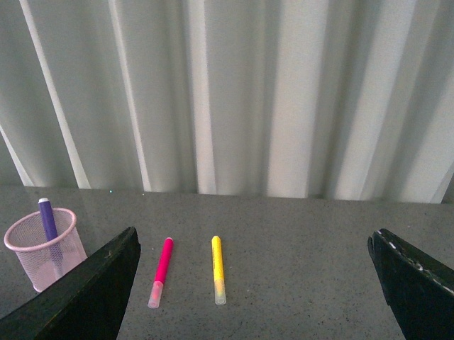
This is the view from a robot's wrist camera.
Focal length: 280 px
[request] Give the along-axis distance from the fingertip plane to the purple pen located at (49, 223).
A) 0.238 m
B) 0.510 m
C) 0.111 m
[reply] A)
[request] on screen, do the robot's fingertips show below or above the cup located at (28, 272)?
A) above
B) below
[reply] A)
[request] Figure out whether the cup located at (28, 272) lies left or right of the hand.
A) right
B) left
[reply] B)
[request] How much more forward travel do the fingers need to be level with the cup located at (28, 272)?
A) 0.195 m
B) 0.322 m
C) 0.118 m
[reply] A)
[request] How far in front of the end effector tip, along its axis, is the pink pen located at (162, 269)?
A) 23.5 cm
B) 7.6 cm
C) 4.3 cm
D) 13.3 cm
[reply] A)
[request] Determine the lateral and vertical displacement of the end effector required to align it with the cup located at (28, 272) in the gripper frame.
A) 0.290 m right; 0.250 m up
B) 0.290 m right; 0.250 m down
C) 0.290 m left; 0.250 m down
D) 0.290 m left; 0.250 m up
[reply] C)
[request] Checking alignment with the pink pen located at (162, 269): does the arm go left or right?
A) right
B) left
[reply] B)
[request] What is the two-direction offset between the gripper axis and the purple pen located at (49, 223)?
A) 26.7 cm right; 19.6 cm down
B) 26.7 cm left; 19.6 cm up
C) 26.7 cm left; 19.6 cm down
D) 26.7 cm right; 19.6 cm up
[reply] C)
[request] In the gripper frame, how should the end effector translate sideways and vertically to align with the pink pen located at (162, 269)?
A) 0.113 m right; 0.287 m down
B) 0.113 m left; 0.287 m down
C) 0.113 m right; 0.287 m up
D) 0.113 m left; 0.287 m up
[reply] B)
